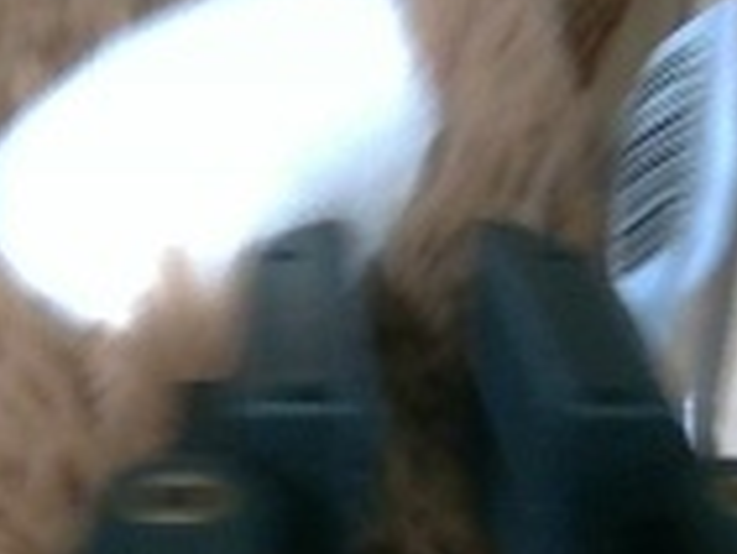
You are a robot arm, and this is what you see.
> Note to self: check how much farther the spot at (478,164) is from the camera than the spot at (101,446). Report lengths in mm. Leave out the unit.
26
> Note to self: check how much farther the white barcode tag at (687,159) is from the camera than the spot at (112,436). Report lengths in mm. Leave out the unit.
20
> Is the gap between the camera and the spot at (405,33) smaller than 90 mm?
no
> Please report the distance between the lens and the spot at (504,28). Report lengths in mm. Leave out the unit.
121
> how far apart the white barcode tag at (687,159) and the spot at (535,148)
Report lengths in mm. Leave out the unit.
19
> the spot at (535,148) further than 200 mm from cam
no
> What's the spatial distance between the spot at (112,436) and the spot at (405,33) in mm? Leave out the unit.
54
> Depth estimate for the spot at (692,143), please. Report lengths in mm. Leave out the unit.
110
